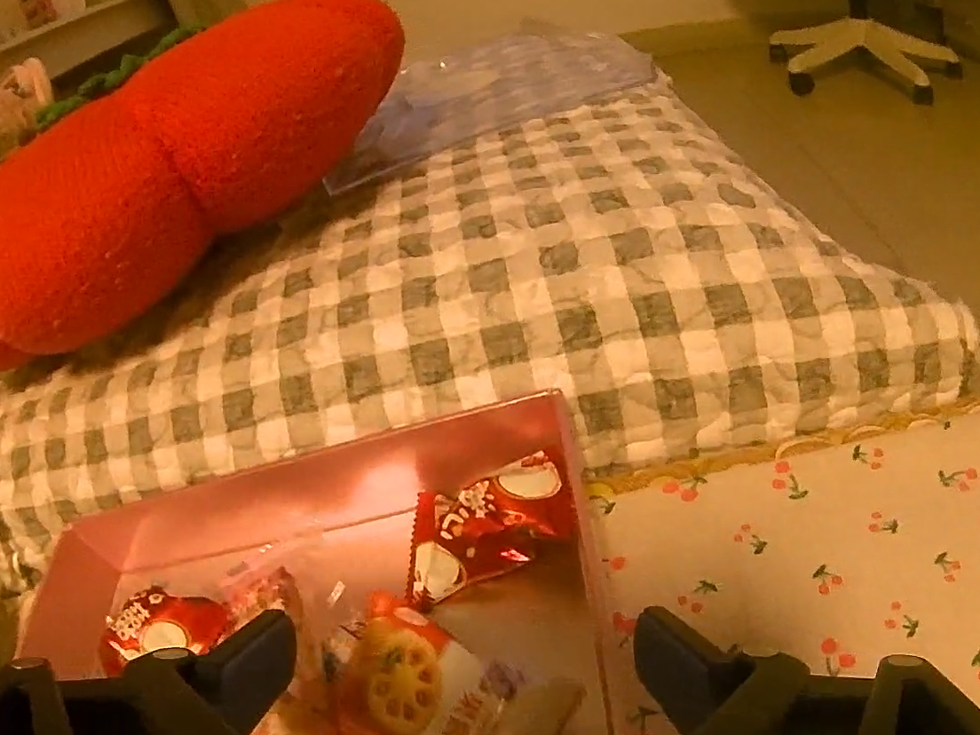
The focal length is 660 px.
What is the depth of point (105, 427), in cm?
30.9
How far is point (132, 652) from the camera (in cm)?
20.2
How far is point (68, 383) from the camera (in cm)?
33.6
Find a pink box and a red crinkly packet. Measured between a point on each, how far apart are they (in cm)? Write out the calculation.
Pink box: at (535, 617), depth: about 23.5 cm
Red crinkly packet: at (481, 533), depth: about 23.5 cm
Difference in the image plane: about 3.7 cm
Depth difference = 23.5 - 23.5 = 0.0 cm
Straight-line distance = sqrt(difference in the image plane^2 + depth difference^2) = sqrt(3.7^2 + 0.0^2) = 3.7 cm
